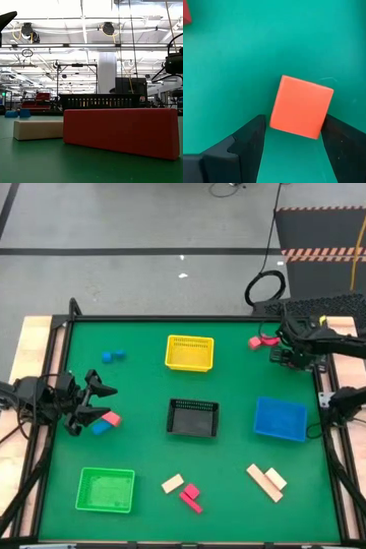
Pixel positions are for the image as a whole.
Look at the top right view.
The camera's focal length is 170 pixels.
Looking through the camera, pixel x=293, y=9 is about 9.1 cm away.
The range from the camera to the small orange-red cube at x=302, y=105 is 8.9 cm.
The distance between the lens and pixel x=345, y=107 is 9.9 cm.
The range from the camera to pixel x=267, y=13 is 9.2 cm.
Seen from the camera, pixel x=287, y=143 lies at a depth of 10.5 cm.
